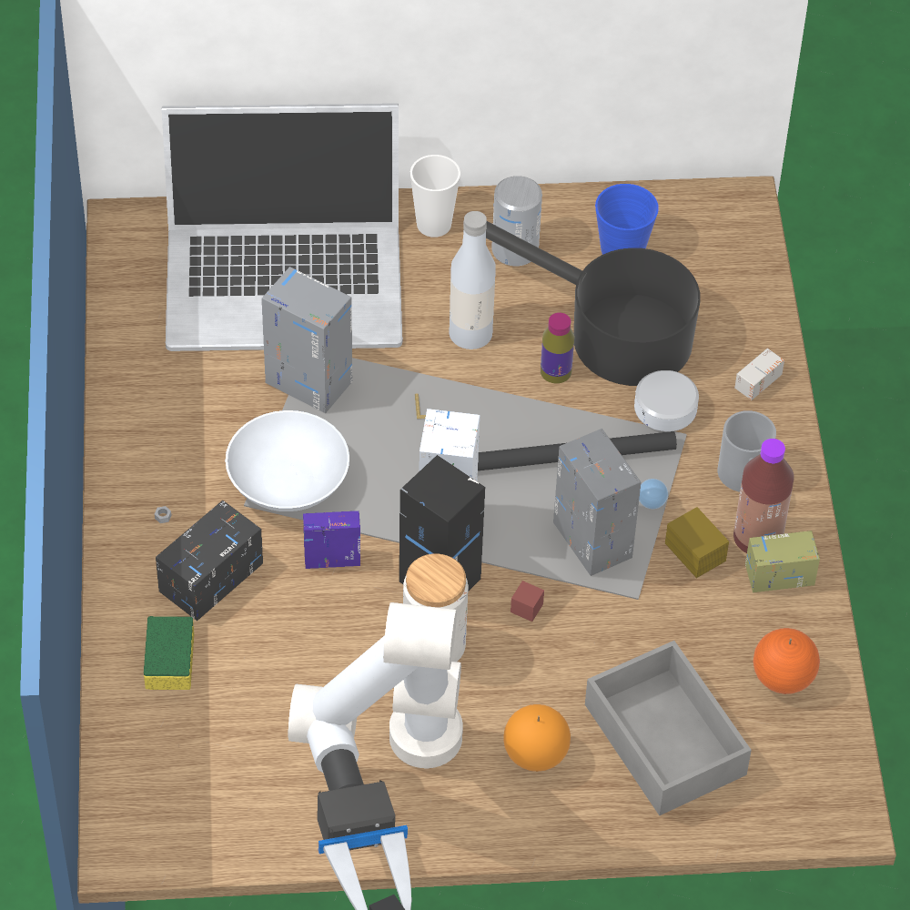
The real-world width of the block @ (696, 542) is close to 0.08 meters.
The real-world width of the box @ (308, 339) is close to 0.12 meters.
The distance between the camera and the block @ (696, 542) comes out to 3.83 meters.
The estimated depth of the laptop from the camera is 4.18 meters.
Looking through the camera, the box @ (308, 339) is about 3.90 meters away.
